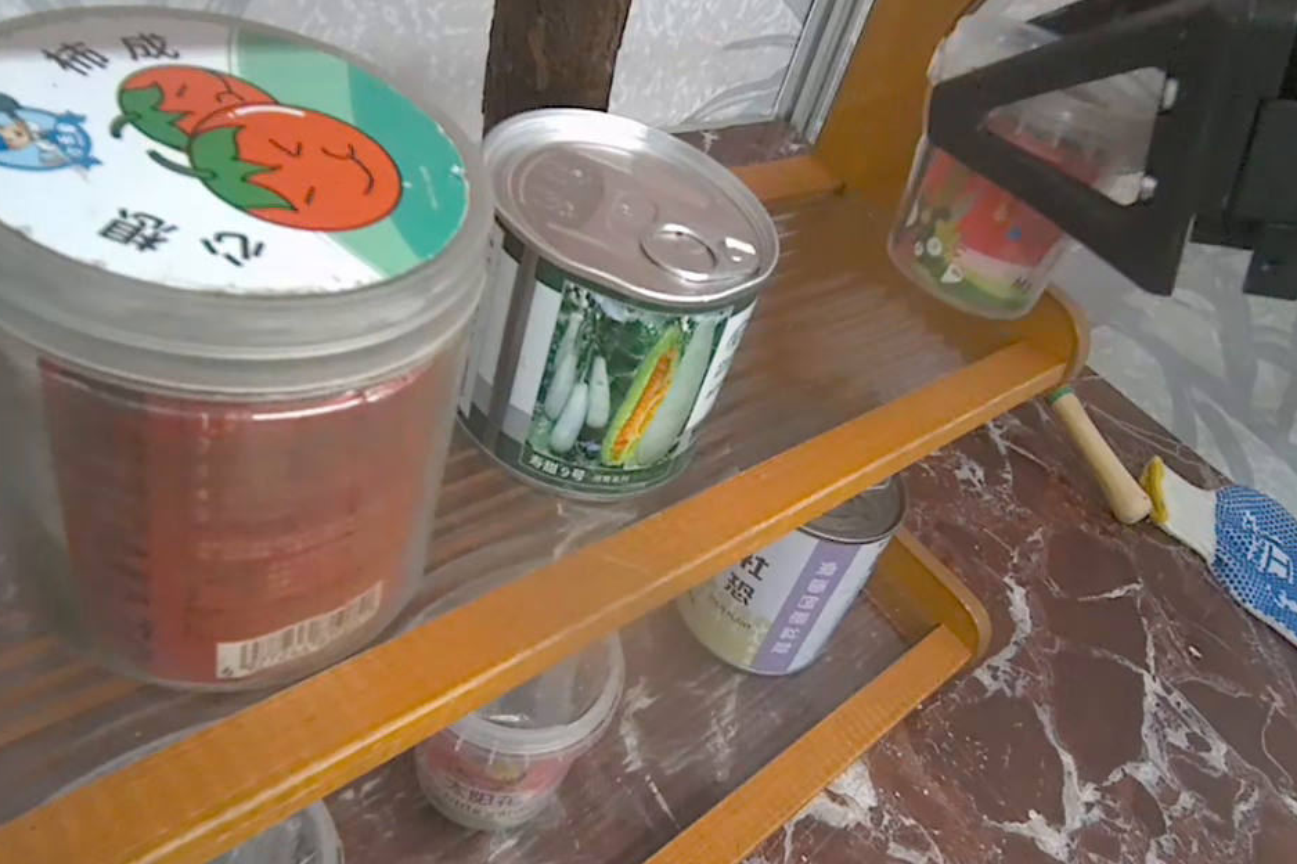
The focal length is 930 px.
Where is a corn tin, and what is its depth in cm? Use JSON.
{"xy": [609, 317], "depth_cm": 20.8}
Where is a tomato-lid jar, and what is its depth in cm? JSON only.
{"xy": [200, 360], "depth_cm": 12.7}
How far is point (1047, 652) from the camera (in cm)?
49.7
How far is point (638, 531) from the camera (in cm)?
23.7
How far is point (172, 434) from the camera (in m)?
0.14
